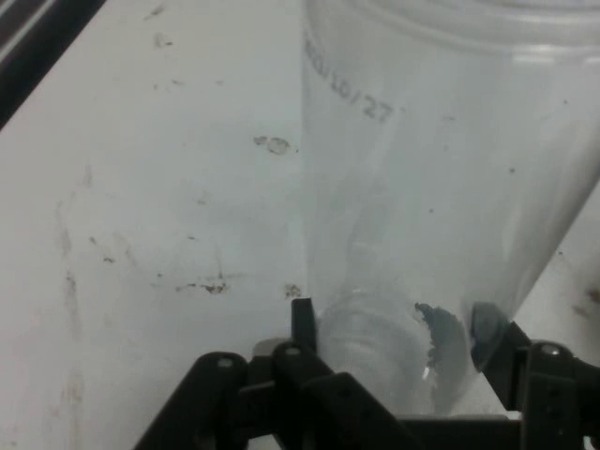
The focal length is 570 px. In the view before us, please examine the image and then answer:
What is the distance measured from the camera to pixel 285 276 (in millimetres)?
266

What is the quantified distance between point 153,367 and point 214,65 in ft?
0.679

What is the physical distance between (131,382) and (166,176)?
0.116m

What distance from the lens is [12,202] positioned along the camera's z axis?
29.7 centimetres

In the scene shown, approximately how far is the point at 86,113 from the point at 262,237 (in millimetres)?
143

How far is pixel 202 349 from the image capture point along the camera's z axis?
9.58 inches

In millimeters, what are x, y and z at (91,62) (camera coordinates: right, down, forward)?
(-135, -105, 371)

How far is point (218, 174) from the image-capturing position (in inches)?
12.08

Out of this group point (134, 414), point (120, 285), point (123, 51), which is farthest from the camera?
point (123, 51)

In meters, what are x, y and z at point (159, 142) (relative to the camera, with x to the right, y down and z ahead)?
(-0.080, -0.046, 0.323)

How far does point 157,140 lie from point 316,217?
105mm

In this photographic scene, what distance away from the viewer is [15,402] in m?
0.231

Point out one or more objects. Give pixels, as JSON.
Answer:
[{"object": "jar", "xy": [442, 187]}]

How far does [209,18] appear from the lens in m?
0.400

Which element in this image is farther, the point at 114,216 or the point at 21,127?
the point at 21,127

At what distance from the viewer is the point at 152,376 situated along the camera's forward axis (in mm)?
237

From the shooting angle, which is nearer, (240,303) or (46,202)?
(240,303)

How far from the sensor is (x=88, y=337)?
9.78 inches
